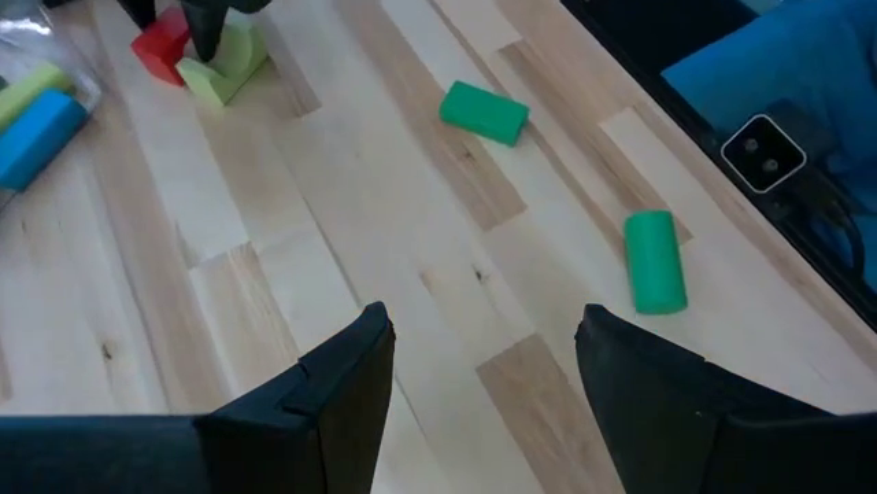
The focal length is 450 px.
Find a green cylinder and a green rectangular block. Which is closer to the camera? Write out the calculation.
Green cylinder: at (650, 232), depth ≈ 27.3 cm
Green rectangular block: at (483, 111), depth ≈ 32.4 cm
Depths: 27.3 < 32.4
Closer: green cylinder
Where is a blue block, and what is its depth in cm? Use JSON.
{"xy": [44, 128], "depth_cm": 30.8}
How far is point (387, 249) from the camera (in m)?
0.295
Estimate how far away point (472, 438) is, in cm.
25.0
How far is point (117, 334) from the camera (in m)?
0.270
